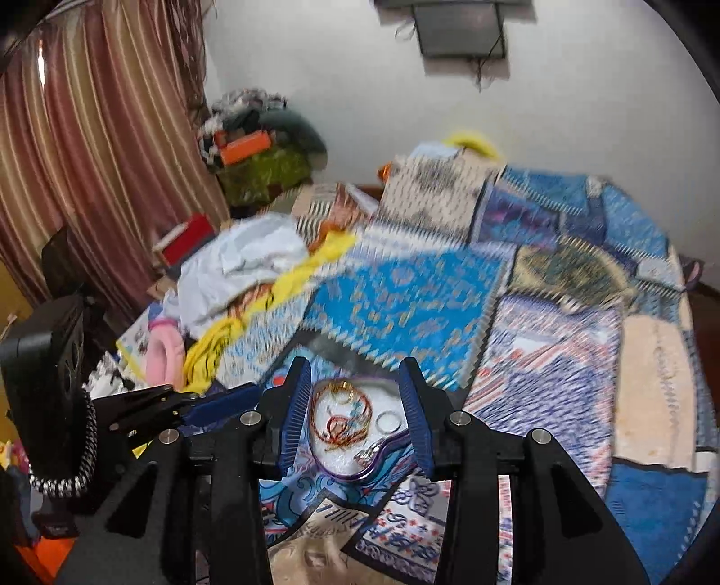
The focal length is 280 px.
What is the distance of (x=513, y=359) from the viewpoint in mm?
252

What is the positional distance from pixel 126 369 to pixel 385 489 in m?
0.870

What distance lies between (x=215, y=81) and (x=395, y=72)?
4.678 ft

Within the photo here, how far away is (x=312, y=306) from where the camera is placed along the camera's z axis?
36.7 centimetres

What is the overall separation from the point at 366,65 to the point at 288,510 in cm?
166.7

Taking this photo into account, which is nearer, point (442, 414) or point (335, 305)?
point (442, 414)

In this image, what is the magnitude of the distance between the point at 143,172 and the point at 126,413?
5.887ft

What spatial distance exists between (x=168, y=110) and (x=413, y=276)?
1.880 m

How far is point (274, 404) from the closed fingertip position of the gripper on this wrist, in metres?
0.049

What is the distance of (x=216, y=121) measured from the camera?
1418 millimetres

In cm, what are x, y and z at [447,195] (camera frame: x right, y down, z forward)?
(20.6, -21.9, 54.3)

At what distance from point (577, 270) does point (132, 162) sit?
2.036 meters

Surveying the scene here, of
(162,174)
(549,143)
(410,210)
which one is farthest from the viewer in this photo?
(162,174)

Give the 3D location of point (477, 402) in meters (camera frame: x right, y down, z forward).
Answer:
(0.120, 0.099, 0.232)

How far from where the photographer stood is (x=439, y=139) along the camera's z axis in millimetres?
1229

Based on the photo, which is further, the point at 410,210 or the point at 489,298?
the point at 410,210

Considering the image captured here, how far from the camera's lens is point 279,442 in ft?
0.234

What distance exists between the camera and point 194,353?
557 mm

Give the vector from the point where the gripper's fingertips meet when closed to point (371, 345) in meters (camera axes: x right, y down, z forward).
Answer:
(0.022, 0.018, 0.181)

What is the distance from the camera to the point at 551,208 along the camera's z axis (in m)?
0.514

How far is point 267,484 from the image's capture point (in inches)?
7.97

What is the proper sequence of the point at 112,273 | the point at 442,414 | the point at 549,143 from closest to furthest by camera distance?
the point at 442,414 → the point at 549,143 → the point at 112,273

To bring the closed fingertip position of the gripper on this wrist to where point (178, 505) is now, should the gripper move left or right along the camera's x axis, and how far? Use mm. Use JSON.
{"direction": "left", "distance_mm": 45}

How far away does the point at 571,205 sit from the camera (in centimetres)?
50.8

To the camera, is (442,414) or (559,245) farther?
(559,245)

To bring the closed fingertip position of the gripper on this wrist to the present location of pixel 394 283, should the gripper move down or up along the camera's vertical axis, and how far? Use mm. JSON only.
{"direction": "up", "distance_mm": 56}

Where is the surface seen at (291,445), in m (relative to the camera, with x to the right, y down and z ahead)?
(-0.019, 0.047, 0.079)
